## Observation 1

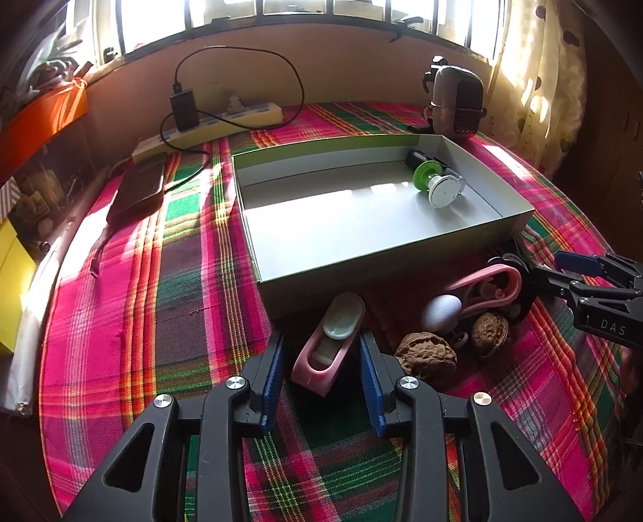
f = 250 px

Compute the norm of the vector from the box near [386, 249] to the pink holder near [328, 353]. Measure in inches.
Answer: Roughly 2.3 inches
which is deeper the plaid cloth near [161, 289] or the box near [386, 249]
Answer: The plaid cloth
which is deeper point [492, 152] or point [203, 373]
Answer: Point [492, 152]
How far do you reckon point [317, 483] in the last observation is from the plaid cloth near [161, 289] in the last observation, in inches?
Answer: Roughly 6.1 inches
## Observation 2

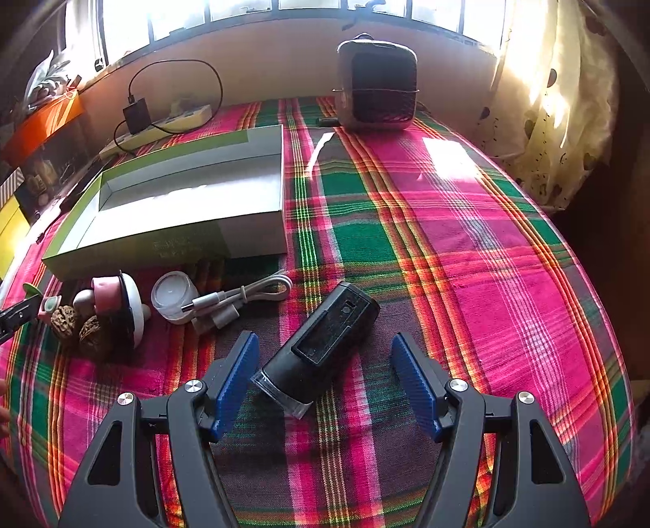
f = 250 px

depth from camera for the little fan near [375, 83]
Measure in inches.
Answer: Roughly 9.4 inches
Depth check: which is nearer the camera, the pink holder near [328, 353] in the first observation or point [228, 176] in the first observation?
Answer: The pink holder near [328, 353] in the first observation
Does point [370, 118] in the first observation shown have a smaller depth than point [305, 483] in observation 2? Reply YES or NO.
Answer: NO
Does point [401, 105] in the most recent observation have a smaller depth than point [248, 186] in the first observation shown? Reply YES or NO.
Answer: NO
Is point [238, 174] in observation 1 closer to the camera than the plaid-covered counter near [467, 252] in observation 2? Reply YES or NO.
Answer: NO
